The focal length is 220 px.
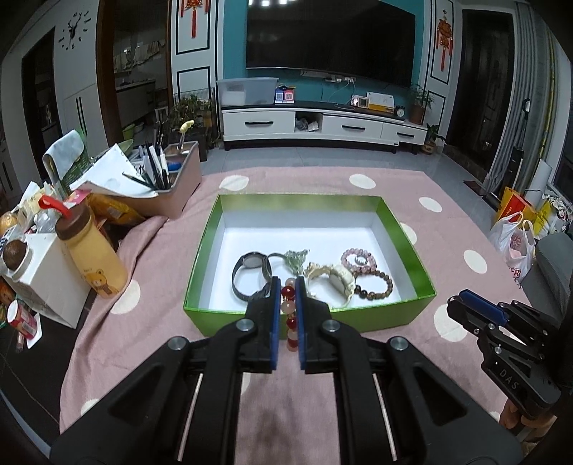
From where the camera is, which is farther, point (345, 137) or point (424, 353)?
point (345, 137)

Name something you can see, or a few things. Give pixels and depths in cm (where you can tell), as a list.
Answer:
- black watch (247, 272): 31.6 cm
- brown bead bracelet (376, 284)
- white carton (43, 275)
- green box (394, 317): 22.4 cm
- yellow bottle (91, 250)
- pink bead bracelet (359, 258)

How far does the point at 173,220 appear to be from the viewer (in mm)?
398

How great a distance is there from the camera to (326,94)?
1851 mm

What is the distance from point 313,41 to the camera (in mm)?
1437

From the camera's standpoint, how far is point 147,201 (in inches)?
14.06

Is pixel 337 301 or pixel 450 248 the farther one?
pixel 450 248

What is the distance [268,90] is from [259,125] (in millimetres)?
313

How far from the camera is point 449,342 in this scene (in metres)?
0.22

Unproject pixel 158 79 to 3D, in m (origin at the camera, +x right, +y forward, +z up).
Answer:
(-2.185, 2.640, 2.506)

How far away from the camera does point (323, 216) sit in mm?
379

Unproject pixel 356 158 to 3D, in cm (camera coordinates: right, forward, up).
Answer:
(61.6, 180.8, 59.6)

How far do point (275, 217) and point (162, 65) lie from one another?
397.8 centimetres

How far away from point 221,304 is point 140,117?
11.854 feet

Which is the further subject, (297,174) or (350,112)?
(350,112)

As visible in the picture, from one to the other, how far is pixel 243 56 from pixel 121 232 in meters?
1.92

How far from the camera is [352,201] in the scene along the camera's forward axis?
0.36 m

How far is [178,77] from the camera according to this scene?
150.5cm
